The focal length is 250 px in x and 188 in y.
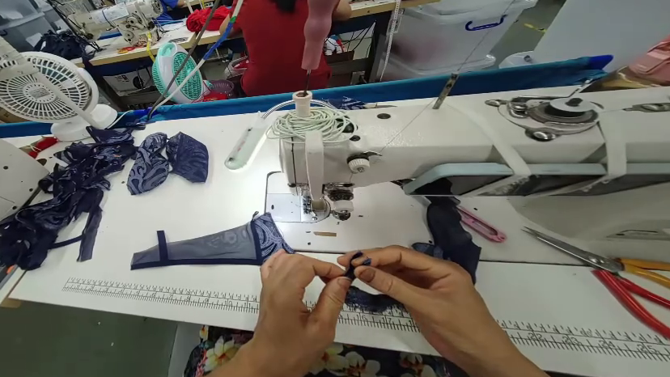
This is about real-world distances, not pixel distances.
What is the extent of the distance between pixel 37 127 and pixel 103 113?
0.36m

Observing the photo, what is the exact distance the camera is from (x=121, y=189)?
40.6 centimetres

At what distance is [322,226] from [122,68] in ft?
5.47

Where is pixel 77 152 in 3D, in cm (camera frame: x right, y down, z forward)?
(-54.8, -9.5, 40.0)

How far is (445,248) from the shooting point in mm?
406

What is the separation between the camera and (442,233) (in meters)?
0.42

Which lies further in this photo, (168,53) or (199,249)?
(168,53)

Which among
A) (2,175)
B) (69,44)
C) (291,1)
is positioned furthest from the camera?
(69,44)

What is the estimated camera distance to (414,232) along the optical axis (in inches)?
16.67

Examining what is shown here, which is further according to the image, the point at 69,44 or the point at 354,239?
the point at 69,44

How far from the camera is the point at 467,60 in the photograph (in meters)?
1.54

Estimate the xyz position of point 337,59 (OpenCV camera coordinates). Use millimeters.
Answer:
(39, -1227, 1839)

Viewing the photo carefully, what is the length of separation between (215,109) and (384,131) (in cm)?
60.3

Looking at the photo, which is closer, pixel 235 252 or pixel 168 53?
pixel 235 252

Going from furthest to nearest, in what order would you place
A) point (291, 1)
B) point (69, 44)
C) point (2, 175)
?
point (69, 44) > point (291, 1) > point (2, 175)

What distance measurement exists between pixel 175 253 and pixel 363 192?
32.0cm

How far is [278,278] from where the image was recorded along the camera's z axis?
25.8cm

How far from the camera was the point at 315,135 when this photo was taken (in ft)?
0.65

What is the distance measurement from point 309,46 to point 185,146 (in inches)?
16.21

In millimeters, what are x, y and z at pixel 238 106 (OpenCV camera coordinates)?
(-258, -310, 668)

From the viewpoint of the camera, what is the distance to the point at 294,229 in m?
0.40

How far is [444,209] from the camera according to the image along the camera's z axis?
1.470ft

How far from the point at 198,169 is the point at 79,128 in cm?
44.3
